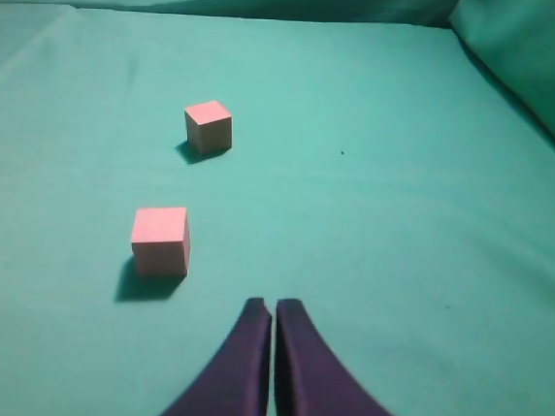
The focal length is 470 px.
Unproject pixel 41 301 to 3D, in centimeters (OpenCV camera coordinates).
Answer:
(-13.9, 5.5, 28.3)

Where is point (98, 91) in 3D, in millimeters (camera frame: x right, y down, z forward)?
(-182, -118, 481)

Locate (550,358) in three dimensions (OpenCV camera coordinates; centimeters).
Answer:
(14.7, 8.1, 26.4)

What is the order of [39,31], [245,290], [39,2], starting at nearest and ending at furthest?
[245,290]
[39,31]
[39,2]

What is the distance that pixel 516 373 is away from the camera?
0.256 metres

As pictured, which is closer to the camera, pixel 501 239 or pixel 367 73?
pixel 501 239

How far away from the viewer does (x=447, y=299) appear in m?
0.293

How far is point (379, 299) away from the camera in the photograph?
0.291 meters

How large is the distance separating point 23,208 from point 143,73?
0.230 metres

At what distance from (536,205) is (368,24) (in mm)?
385

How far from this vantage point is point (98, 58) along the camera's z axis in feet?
1.777

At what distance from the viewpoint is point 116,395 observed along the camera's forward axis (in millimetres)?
240

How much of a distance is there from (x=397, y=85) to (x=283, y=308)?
449 millimetres

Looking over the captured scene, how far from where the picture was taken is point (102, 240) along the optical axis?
0.323 m

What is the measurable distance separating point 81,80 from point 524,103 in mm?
453

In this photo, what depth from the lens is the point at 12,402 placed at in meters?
0.235

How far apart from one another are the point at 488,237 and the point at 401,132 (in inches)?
5.58

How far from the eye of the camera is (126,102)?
46.7 cm

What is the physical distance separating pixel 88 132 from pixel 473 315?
342 millimetres

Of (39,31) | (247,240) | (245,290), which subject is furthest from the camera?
(39,31)

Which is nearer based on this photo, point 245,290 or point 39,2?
point 245,290

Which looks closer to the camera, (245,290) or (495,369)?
(495,369)

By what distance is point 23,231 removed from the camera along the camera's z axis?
32.7 centimetres
